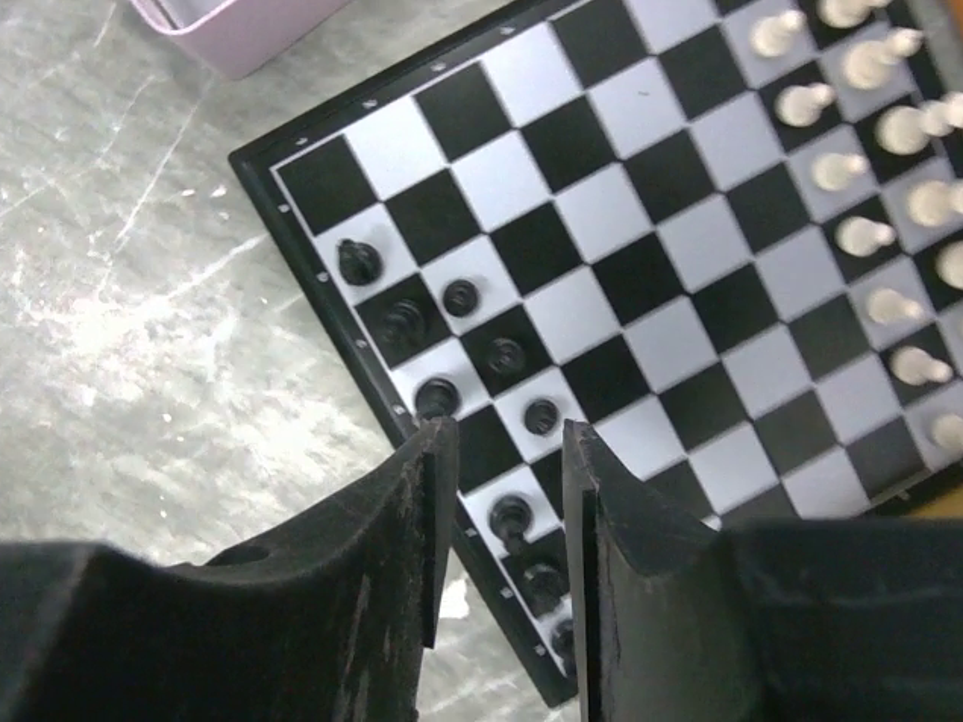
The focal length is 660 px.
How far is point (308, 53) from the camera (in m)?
0.28
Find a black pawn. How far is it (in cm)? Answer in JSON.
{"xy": [360, 263], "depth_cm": 26.4}
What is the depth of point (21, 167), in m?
0.28
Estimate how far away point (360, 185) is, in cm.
27.0
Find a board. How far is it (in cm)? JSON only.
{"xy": [564, 167], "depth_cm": 27.5}
